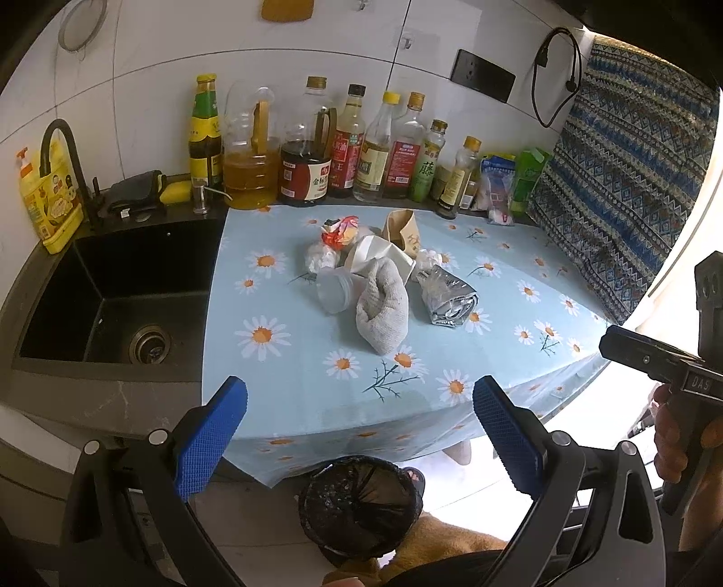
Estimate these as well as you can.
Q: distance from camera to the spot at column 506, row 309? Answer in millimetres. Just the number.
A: 437
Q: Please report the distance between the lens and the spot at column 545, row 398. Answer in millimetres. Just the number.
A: 595
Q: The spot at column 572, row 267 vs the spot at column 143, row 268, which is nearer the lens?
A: spot at column 143, row 268
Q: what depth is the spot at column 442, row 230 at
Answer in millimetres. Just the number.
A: 563
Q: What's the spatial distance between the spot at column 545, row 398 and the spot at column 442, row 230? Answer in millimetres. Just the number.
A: 518
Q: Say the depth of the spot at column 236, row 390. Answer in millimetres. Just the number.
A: 101
